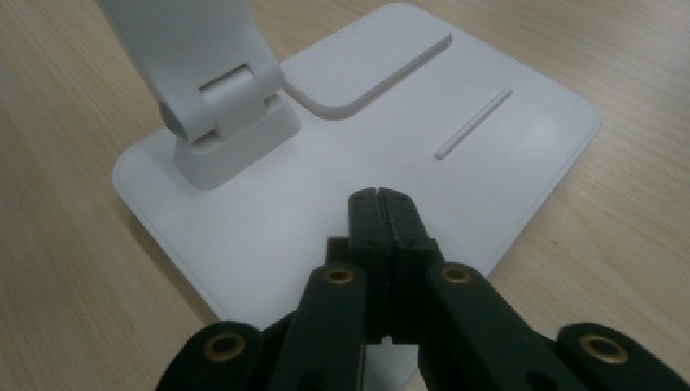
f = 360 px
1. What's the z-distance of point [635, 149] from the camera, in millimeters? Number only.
160
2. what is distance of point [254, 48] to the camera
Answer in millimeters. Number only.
111
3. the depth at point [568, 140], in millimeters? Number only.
142
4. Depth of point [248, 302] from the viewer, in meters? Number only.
0.102
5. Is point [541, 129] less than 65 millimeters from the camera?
No.
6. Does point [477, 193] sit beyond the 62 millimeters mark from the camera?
Yes.
